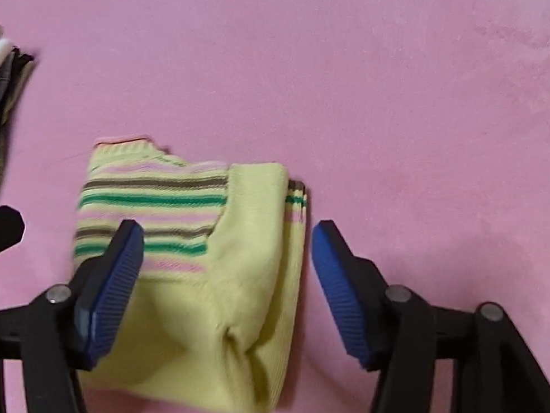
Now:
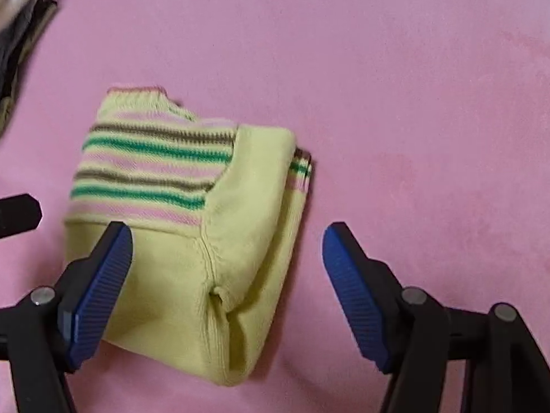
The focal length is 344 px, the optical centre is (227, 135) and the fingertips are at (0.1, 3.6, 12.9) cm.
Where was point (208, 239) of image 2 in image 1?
[215, 283]
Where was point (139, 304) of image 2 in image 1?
[155, 353]
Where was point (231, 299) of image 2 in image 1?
[247, 337]
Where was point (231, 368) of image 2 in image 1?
[257, 402]
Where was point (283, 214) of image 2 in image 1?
[285, 248]
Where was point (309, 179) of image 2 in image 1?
[306, 209]
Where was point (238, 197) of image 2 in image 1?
[239, 237]
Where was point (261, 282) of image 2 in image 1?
[273, 318]
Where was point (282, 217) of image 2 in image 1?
[285, 251]
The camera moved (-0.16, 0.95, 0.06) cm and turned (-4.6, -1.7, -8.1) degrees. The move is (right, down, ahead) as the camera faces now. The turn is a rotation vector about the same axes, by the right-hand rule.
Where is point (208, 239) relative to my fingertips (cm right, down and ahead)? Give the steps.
Same point in image 1: (215, 283)
Lens distortion: too large to triangulate
Depth by eye ≈ 19.4 cm
Right of the camera = (x − centre x) × depth / focal length = (208 − 227) × 19.4 / 344 = -1.1 cm
Down from the camera = (y − centre y) × depth / focal length = (239 − 135) × 19.4 / 344 = 5.9 cm
Offset = (right, down, depth) − fingertips = (-1.1, 5.9, 19.4) − (0.1, 3.6, 12.9) = (-1.2, 2.3, 6.5) cm
Would the fingertips close on that exact spot? no
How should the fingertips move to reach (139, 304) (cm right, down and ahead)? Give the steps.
Same point in image 1: (155, 353)
Lens distortion: too large to triangulate
Depth by eye ≈ 18.7 cm
Right of the camera ≈ -5.4 cm
Down from the camera ≈ 10.3 cm
Offset = (right, down, depth) − fingertips = (-5.4, 10.3, 18.7) − (0.1, 3.6, 12.9) = (-5.5, 6.7, 5.8) cm
Would the fingertips close on that exact spot? no
